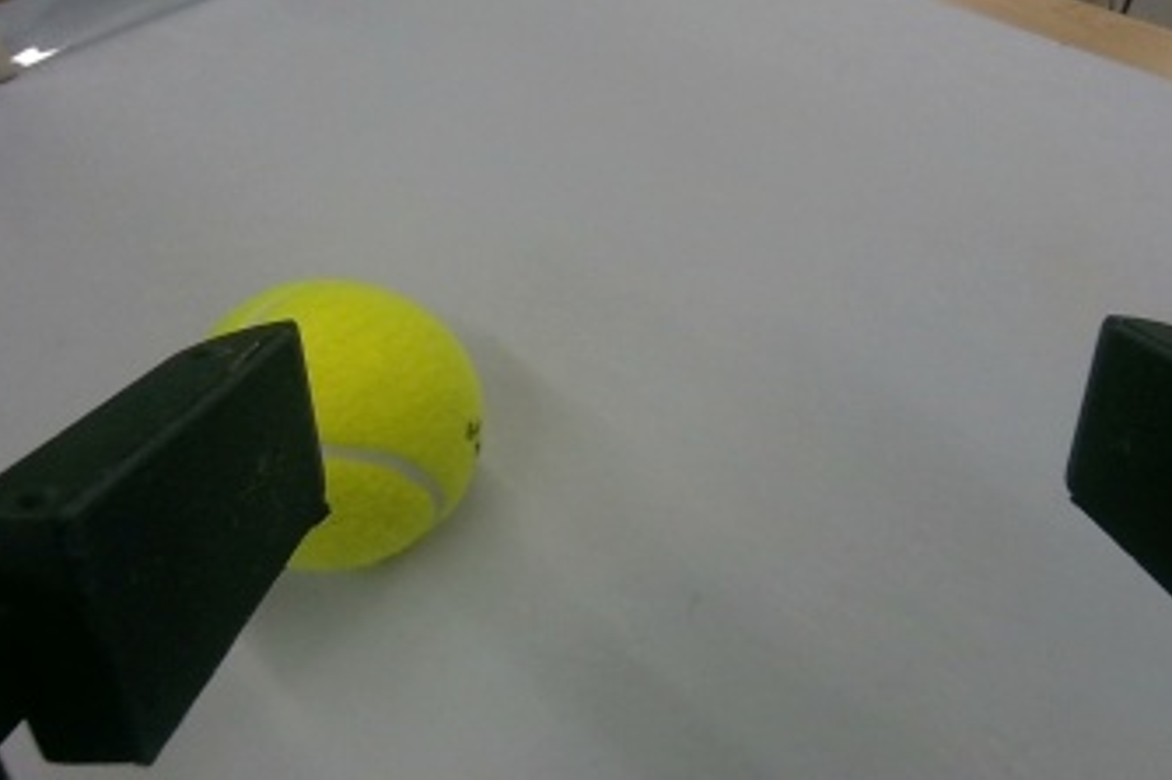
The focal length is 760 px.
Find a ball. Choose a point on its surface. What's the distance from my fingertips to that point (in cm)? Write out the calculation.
Where the fingertips would meet: at (699, 404), depth ≈ 11.2 cm
Ball: at (372, 421), depth ≈ 15.0 cm
Ahead = object depth − fingertip depth = 15.0 − 11.2 = 3.8 cm
Right of the fingertips ≈ -6.1 cm
Down from the fingertips ≈ 0.6 cm
Straight-line distance = √(ahead² + right² + down²) = √(3.8² + (-6.1)² + 0.6²) = 7.2 cm
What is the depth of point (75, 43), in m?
0.338
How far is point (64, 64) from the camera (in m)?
0.327
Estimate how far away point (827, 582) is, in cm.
19.0
